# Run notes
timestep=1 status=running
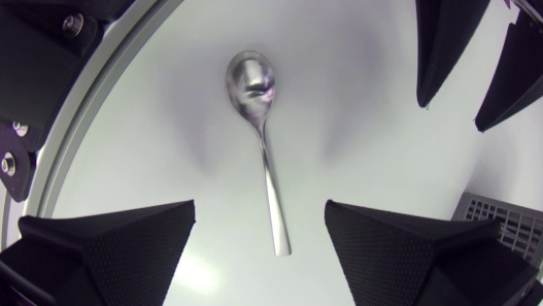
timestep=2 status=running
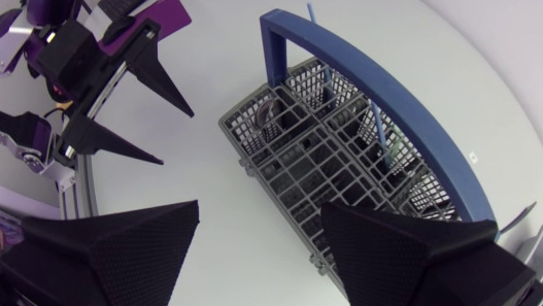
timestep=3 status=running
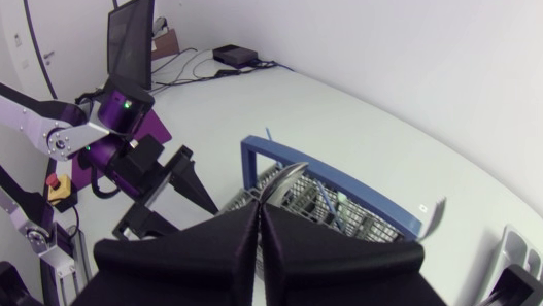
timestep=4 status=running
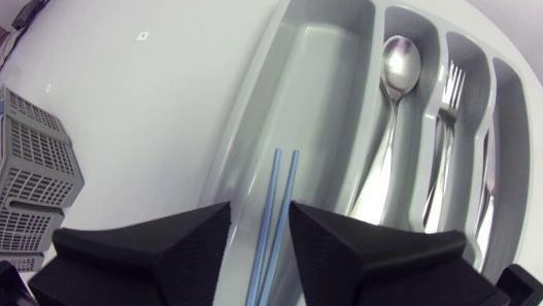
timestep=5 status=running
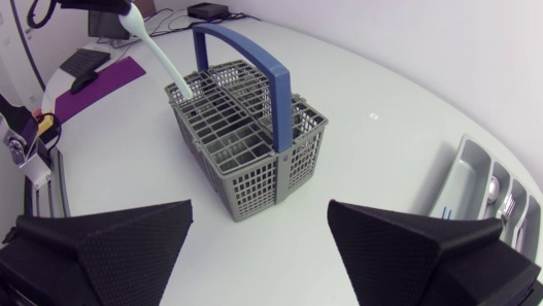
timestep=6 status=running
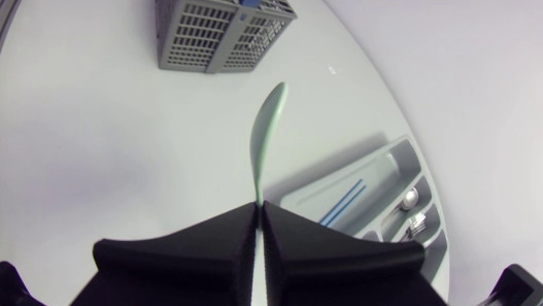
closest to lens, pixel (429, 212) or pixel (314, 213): pixel (314, 213)
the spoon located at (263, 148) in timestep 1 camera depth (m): 0.139
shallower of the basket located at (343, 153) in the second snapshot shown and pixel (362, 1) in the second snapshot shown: basket located at (343, 153) in the second snapshot shown
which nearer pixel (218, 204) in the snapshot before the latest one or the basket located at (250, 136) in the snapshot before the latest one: basket located at (250, 136) in the snapshot before the latest one
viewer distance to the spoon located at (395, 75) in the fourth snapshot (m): 0.184
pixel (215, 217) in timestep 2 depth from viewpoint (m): 0.305
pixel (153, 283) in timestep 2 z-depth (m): 0.063
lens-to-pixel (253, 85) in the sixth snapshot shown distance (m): 0.336
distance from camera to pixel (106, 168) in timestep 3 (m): 0.240
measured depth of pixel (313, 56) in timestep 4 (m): 0.218
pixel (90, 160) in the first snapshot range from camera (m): 0.122
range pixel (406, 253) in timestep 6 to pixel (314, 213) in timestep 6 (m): 0.267
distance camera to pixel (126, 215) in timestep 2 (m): 0.063
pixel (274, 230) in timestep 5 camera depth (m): 0.312
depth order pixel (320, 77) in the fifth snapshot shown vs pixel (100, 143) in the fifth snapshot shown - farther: pixel (320, 77) in the fifth snapshot shown
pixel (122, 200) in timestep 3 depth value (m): 0.458
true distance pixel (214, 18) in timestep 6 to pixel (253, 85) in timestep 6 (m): 0.136
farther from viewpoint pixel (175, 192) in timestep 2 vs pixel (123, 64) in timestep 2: pixel (175, 192) in timestep 2
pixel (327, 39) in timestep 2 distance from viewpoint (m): 0.113
